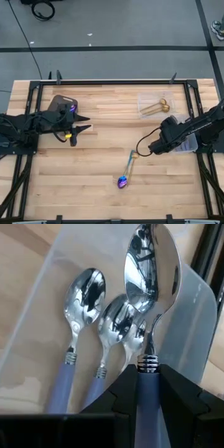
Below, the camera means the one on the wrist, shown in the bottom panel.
does the silver spoon located at (148, 280) sit further than 20 centimetres away from the lens no
Give the 3D distance separating the point at (119, 361) and the silver spoon located at (148, 280). 11.8 centimetres
the depth at the point at (119, 361)? 20.7 centimetres
Depth estimate for the point at (221, 286), please. 28.6 centimetres
